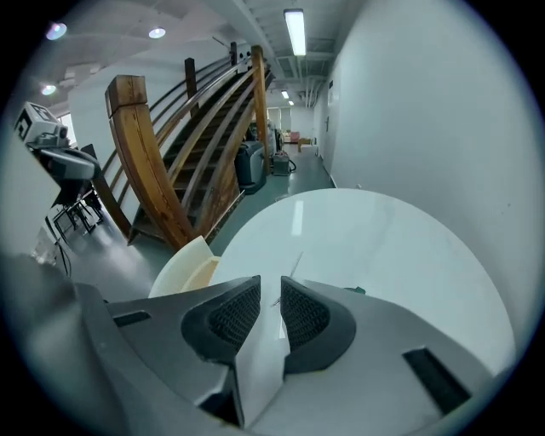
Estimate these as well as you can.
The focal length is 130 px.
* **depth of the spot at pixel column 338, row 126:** 163 cm.
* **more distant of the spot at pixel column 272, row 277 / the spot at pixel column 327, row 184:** The spot at pixel column 327, row 184.
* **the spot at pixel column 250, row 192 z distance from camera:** 190 cm.
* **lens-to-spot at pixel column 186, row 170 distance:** 134 cm.
